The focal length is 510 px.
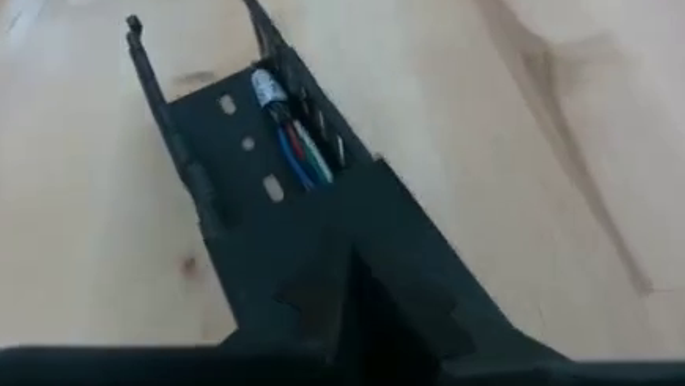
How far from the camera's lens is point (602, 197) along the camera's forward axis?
0.20m

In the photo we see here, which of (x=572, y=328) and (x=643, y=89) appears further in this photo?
(x=643, y=89)

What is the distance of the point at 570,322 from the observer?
0.18m

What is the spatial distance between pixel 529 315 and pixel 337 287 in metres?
0.12

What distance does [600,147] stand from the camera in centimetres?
21.6

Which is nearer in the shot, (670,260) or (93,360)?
(93,360)

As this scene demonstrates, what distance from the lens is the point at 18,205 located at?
0.22 m

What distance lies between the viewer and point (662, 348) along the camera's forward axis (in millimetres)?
170

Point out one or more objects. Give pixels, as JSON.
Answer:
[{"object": "black slotted duct", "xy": [265, 174]}, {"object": "cables", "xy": [293, 142]}]

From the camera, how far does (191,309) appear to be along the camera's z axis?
18.2cm

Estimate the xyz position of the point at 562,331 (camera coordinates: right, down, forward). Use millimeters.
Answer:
(72, 45, 177)

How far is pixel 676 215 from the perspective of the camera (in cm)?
19.6

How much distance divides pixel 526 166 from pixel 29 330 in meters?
0.20

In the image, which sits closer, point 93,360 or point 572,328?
point 93,360

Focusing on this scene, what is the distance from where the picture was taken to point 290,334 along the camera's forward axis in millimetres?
63

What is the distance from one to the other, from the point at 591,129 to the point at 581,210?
1.60 inches

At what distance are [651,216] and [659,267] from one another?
20mm

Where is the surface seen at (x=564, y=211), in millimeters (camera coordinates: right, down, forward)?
(84, 7, 202)
